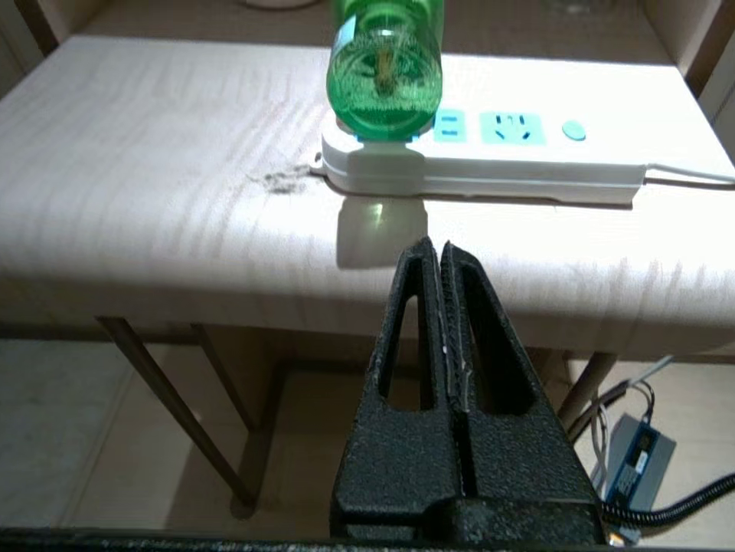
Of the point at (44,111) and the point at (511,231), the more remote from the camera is the point at (44,111).
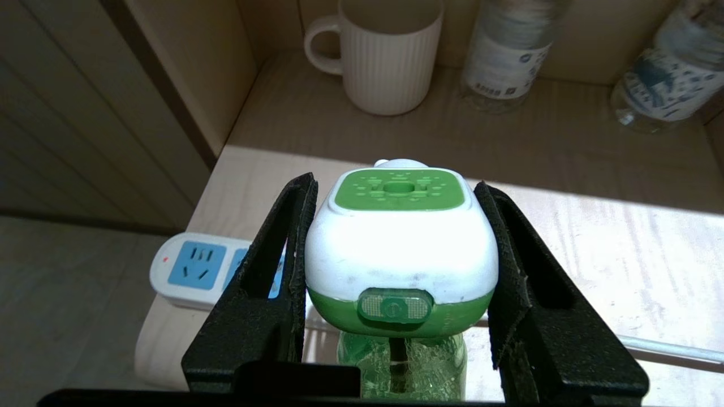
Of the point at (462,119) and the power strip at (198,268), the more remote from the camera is the point at (462,119).
